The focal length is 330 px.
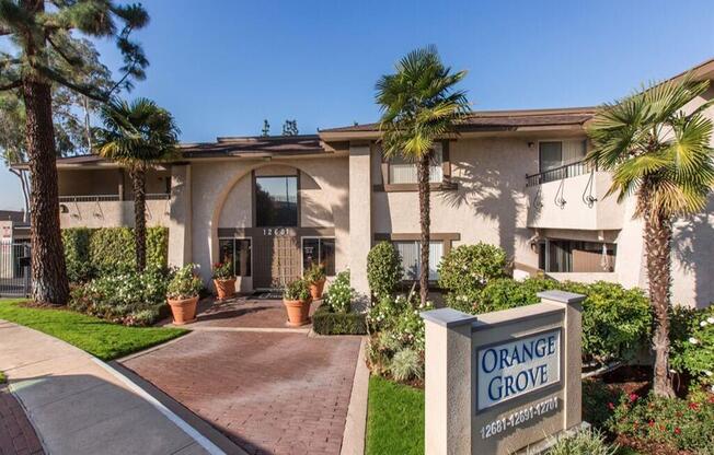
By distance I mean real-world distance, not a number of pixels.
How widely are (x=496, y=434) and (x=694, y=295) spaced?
701cm

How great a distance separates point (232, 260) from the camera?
52.4 ft

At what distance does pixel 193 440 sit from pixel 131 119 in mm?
13451

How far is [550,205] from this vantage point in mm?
10344

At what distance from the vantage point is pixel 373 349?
7820 millimetres

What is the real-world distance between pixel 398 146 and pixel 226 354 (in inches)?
304

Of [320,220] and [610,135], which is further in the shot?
[320,220]

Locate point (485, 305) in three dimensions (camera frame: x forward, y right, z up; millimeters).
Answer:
(8203, 3241, -1972)

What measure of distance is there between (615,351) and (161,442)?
8008mm

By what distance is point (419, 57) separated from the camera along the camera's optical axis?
9.55m

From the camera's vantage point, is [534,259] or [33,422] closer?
[33,422]

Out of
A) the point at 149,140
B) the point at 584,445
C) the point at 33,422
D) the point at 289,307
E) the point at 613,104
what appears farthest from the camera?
the point at 149,140

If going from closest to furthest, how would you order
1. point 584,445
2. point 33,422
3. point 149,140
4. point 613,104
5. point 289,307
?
point 584,445 < point 33,422 < point 613,104 < point 289,307 < point 149,140

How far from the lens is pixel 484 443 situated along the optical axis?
4055mm

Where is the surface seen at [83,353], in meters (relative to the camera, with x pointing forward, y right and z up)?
(8.02, -6.73, -3.12)

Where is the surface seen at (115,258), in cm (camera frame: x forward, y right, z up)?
(1542, -1143, -148)

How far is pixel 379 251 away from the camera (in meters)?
10.9

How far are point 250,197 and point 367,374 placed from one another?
11219mm

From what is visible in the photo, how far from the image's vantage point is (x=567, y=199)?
9516 millimetres

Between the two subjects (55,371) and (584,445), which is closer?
(584,445)

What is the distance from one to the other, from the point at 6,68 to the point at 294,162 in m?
10.7

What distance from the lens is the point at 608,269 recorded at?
969 centimetres

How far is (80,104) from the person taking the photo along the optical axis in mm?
30062
